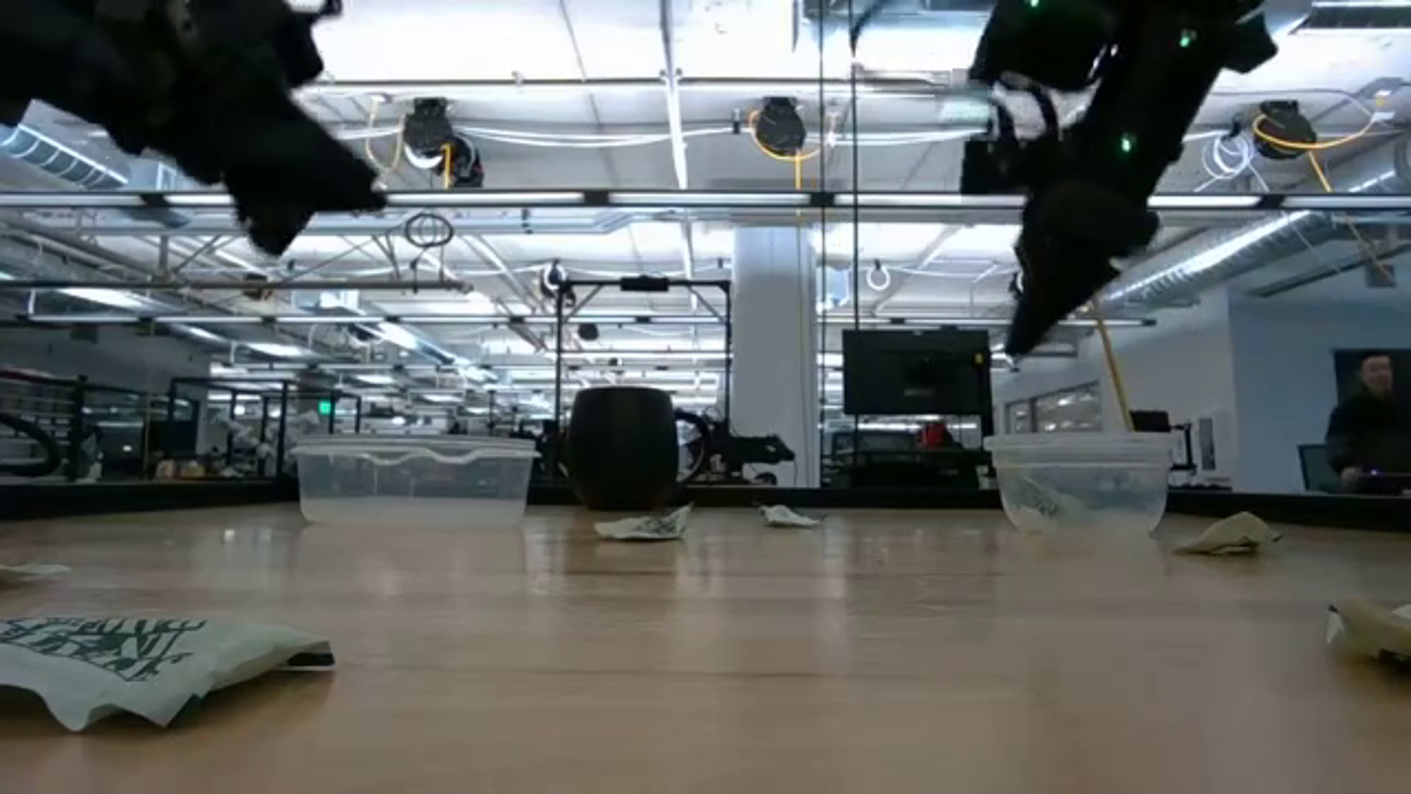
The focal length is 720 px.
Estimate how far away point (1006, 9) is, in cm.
41.8
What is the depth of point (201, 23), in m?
0.379
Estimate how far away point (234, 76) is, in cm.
35.0
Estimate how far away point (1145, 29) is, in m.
0.404
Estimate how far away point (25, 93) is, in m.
0.396
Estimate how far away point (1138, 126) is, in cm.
40.4
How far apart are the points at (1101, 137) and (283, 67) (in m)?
0.476
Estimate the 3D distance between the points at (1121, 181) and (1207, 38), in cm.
8.2
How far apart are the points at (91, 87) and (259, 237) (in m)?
0.103
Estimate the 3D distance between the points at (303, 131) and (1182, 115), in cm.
47.6
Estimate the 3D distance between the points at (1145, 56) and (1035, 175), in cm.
8.1
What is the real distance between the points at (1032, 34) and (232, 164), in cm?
46.1
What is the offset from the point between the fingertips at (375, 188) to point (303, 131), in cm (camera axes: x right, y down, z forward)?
-2.7, -2.3, -2.3
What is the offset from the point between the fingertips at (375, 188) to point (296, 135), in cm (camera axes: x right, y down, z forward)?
-2.9, -2.0, -2.4
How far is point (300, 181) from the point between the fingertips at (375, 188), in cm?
4.8
